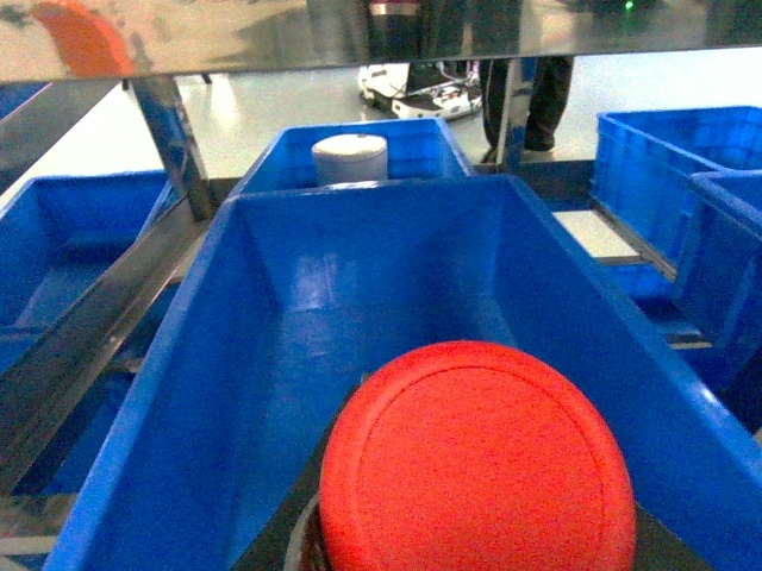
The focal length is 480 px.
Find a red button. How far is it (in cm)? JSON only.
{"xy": [476, 458], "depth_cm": 6.1}
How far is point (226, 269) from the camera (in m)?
0.49
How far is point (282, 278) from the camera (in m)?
0.64
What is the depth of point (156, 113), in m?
0.91
